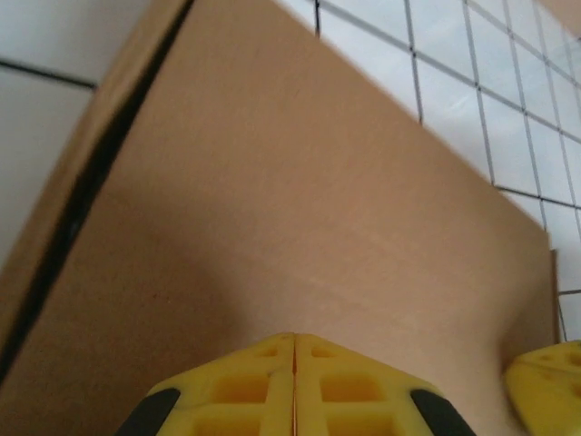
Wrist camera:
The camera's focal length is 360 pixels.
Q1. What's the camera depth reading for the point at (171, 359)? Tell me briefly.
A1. About 9.7 cm from the camera.

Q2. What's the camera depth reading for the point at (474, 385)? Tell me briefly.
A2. About 17.1 cm from the camera.

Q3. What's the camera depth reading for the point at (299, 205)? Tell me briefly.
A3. About 13.1 cm from the camera.

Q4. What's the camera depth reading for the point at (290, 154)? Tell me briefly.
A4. About 13.4 cm from the camera.

